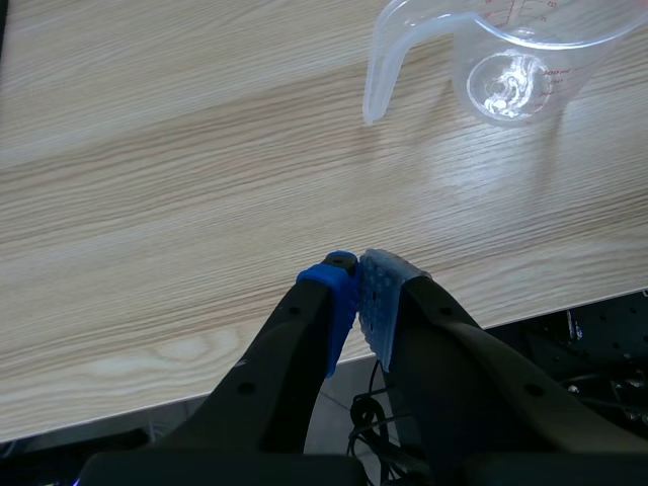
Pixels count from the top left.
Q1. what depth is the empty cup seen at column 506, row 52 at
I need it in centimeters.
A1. About 18.4 cm

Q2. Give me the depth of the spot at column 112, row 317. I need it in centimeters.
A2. About 25.9 cm

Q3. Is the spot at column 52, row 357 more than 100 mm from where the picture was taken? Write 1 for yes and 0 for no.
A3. 1

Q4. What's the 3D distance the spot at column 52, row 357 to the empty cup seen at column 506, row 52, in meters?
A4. About 0.318 m

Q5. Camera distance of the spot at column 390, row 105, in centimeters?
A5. About 27.3 cm

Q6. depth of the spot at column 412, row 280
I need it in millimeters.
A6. About 92 mm

